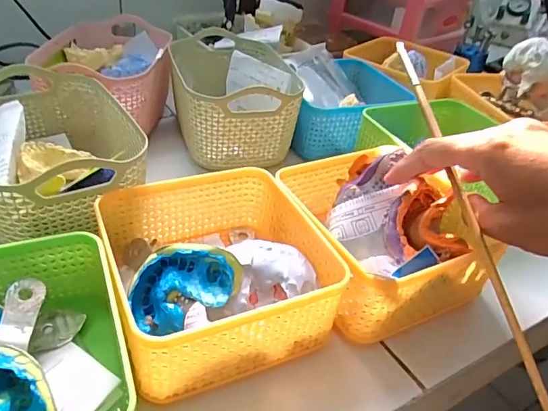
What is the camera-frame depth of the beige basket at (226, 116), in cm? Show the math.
Edge pixels: (221, 28), (221, 170)
Actual size across the line of sight ≈ 15.9 cm
Size in pixels = 170 − 28 = 142 px
Focal length ≈ 450 px
Distance = focal length × actual size / size in pixels = 450 × 15.9 / 142 = 50.4 cm
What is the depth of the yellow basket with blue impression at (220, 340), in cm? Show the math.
Edge pixels: (121, 323), (349, 271)
Actual size across the line of sight ≈ 15.6 cm
Size in pixels = √((349 − 121)² + (323 − 271)²) = 234 px
Distance = focal length × actual size / size in pixels = 450 × 15.6 / 234 = 30.0 cm
